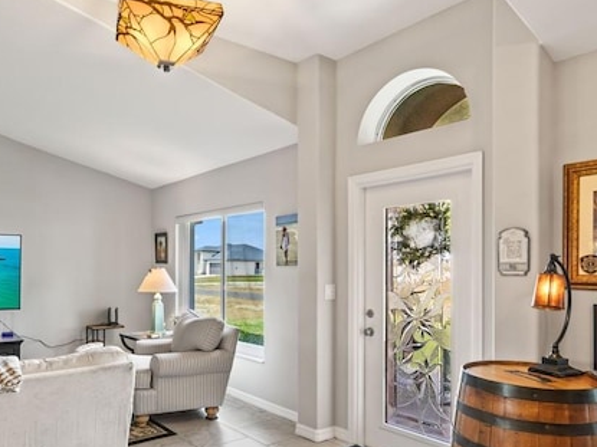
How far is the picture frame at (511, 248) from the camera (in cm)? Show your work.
Endpoints: (514, 226), (514, 276)
True size ≈ 25.4 cm
Size in pixels = 276 − 226 = 50 px
Focal length ≈ 490 px
Distance = focal length × true size / size in pixels = 490 × 25.4 / 50 = 248.9 cm
